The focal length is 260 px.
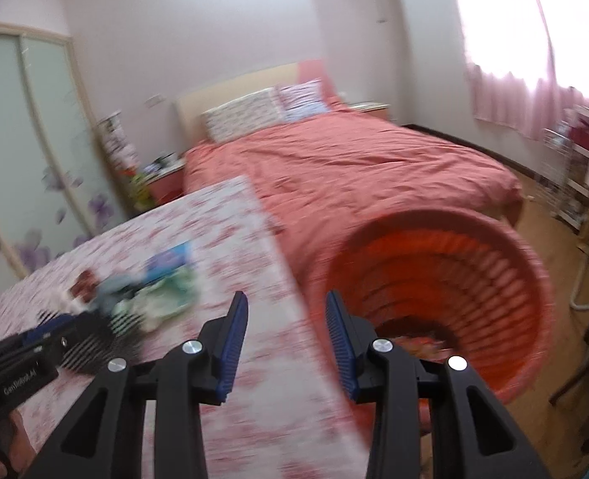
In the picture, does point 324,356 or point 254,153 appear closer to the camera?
point 324,356

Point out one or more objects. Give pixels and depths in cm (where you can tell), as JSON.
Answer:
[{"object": "red basket", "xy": [498, 257], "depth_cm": 25.6}, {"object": "table", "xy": [222, 224], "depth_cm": 39.2}, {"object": "wooden floor", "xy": [548, 240]}]

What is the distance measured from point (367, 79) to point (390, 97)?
1.222ft

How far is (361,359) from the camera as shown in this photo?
0.248 ft

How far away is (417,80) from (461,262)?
119.49 inches

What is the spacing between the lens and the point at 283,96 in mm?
2103

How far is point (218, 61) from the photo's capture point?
75.03 inches

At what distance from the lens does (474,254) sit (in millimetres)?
294

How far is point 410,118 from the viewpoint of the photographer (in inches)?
109.32

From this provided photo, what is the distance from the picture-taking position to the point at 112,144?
1.807m

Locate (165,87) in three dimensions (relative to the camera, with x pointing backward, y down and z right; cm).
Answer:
(-187.1, -143.0, -120.3)

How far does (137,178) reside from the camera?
6.725ft

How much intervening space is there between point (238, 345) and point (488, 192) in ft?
3.481

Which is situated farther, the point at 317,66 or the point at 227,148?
the point at 317,66

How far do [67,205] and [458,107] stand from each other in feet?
11.837

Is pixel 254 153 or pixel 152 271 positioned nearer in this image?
pixel 152 271

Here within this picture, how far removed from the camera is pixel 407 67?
2.379 metres

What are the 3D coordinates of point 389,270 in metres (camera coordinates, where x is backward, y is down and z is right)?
(-0.370, 0.047, 0.144)
